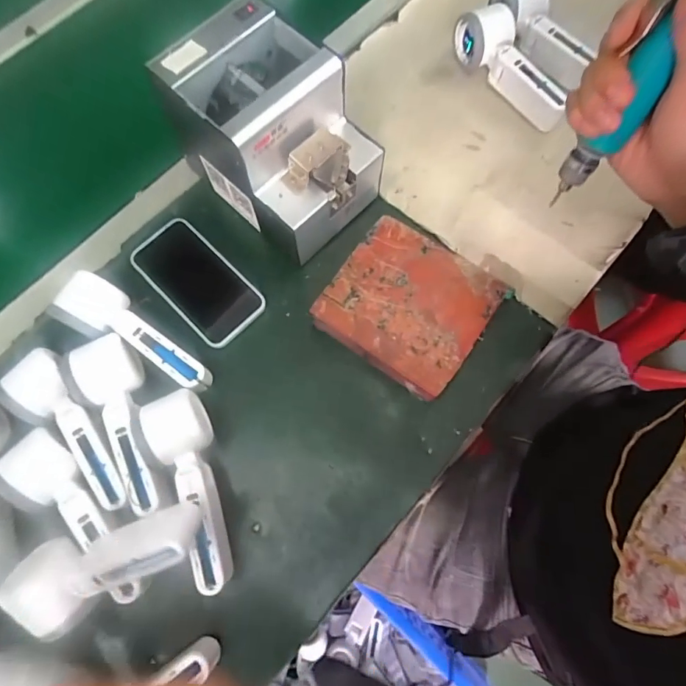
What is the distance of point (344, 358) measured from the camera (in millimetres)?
456

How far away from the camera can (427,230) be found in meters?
0.489

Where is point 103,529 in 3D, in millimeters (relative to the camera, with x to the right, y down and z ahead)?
(-197, 153, 371)

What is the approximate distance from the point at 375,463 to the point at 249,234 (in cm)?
27.0

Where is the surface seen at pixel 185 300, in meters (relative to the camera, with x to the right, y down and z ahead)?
(-0.160, -0.043, 0.458)

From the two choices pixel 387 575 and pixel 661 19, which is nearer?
pixel 661 19

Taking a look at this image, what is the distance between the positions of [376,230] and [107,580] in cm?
36.5

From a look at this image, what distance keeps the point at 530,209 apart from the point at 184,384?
1.320 ft

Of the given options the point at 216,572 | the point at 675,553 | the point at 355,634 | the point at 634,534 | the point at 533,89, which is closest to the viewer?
the point at 675,553

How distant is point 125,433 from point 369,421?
220 mm

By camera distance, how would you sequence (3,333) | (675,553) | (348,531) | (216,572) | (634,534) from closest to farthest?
(675,553)
(634,534)
(216,572)
(348,531)
(3,333)

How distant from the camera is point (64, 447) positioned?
1.292 ft

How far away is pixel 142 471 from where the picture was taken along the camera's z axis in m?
0.386

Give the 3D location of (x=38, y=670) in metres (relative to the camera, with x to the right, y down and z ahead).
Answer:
(-0.186, 0.200, 0.277)

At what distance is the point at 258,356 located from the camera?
451 millimetres

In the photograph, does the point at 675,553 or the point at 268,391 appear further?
the point at 268,391

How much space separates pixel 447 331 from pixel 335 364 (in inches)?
4.52

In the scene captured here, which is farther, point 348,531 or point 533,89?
point 533,89

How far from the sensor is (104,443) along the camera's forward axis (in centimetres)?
39.1

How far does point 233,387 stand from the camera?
44.0cm

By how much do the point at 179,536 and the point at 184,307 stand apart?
0.227 m

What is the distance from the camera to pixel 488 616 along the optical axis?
1.637 ft

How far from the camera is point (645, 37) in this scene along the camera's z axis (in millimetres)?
271
